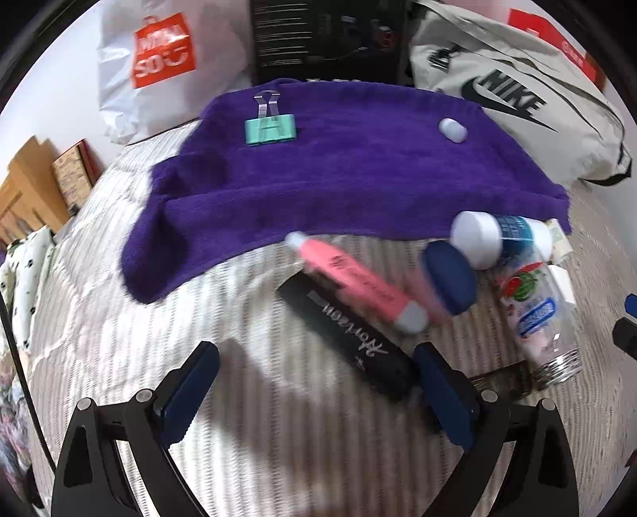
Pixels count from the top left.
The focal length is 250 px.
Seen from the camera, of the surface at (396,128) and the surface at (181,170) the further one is the surface at (396,128).
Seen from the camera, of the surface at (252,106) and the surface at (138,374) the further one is the surface at (252,106).
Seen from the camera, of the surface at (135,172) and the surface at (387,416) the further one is the surface at (135,172).
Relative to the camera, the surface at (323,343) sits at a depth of 4.6 inches.
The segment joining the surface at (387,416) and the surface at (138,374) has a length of 5.4 inches.
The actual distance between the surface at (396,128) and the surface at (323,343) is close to 9.0 inches.
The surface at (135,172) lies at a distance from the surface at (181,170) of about 5.7 inches.
